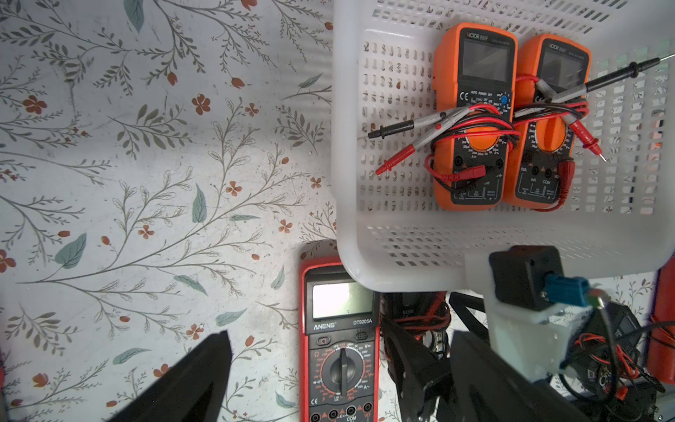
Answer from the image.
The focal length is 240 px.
Q: If the orange multimeter at <552, 57> were packed so it is in the same image column as the red-cased multimeter at <338, 305>, would that mean pushing it right?
1: yes
2: no
A: 2: no
Q: For someone being photographed and looking back at this camera, is the orange multimeter at <552, 57> on their right or left?
1: right
2: left
A: 2: left
